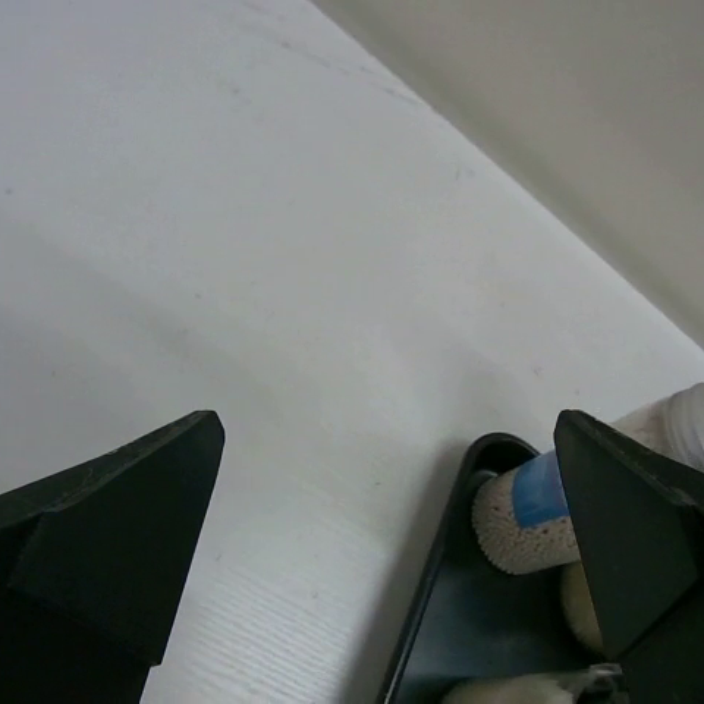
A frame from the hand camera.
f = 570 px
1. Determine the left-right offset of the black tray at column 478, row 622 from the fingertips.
Right by 0.045 m
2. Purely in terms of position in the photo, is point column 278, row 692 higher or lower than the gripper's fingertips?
Lower
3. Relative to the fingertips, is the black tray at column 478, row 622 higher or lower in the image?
Lower
